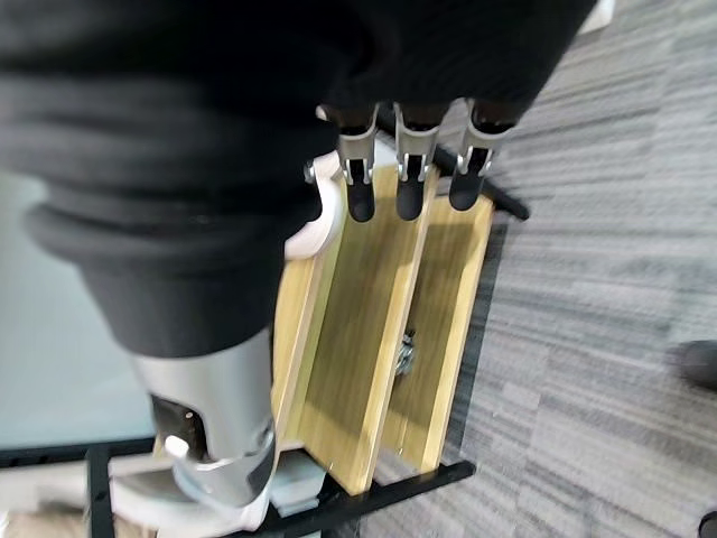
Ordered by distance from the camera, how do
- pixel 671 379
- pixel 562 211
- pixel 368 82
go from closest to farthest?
pixel 368 82, pixel 671 379, pixel 562 211

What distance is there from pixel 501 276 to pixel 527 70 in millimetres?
726

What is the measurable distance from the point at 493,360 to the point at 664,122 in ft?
1.590

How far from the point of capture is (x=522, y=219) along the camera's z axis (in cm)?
71.0

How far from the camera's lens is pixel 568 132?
0.677 meters

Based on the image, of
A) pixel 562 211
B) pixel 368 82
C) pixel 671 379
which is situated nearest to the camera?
pixel 368 82

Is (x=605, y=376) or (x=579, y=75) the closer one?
(x=605, y=376)

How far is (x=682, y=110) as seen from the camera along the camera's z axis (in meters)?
0.546

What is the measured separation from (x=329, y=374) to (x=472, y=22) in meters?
0.624

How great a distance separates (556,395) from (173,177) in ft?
2.367

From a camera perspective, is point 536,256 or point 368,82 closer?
point 368,82

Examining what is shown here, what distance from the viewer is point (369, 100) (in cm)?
7.2

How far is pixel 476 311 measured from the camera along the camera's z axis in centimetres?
76.1

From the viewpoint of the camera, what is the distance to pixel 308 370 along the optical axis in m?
0.688

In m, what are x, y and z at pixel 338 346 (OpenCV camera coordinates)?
(-0.004, 0.108, 0.638)

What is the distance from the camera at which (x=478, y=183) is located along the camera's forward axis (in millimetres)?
154

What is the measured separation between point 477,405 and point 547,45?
0.754 m

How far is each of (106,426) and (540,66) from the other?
0.652 meters

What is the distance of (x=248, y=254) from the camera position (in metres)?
0.058

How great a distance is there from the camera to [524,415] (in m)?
0.650

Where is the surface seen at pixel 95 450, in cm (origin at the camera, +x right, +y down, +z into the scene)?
(-33.7, 22.4, 49.1)

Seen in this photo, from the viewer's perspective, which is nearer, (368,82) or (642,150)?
(368,82)

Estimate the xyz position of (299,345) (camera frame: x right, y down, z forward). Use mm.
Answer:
(-55, 78, 471)
